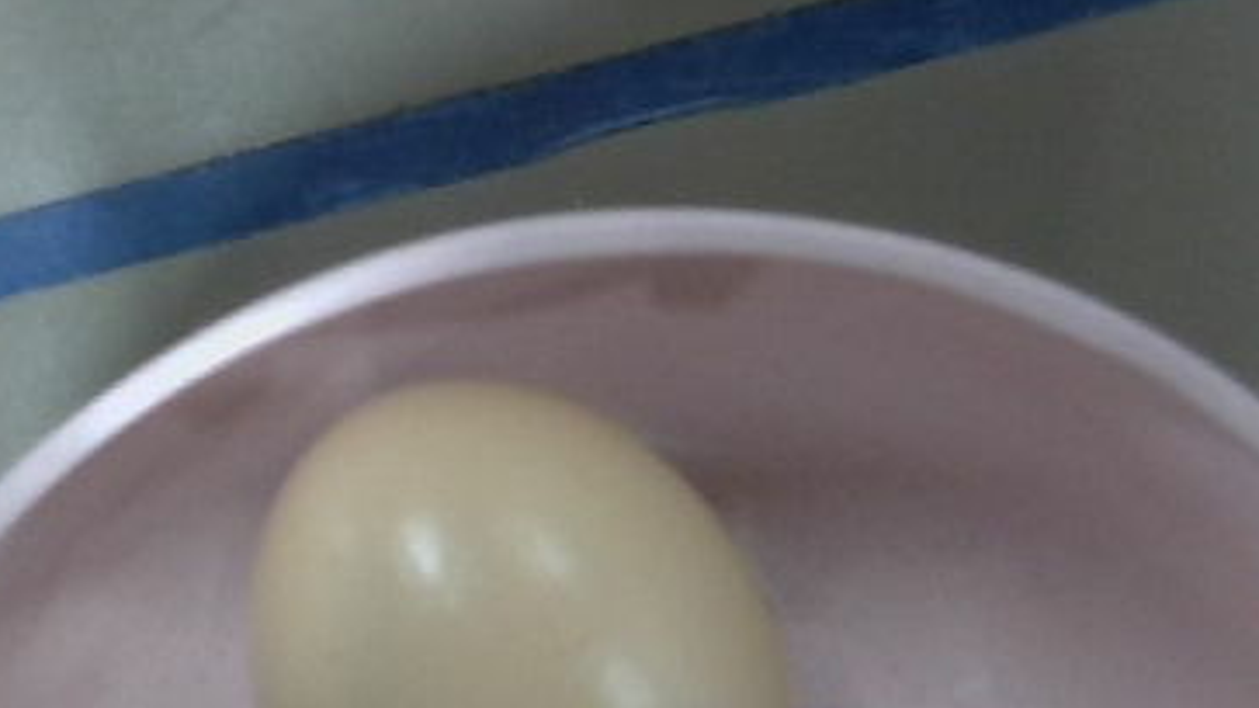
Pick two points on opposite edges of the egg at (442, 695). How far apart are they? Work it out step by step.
Physical span ≈ 4.8 cm
Edge pixels: (254, 695), (792, 695)
Span in the image = 792 − 254 = 538 px
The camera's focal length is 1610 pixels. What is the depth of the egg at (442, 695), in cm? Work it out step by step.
Distance = focal length × physical span ÷ span in the image = 1610 × 4.8 ÷ 538 = 14.4 cm
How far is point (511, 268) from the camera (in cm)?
18.0
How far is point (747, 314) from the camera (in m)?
0.18
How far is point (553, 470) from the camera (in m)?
0.14
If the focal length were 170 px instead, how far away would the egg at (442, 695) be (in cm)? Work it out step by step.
Distance = focal length × physical span ÷ span in the image = 170 × 4.8 ÷ 538 = 1.5 cm
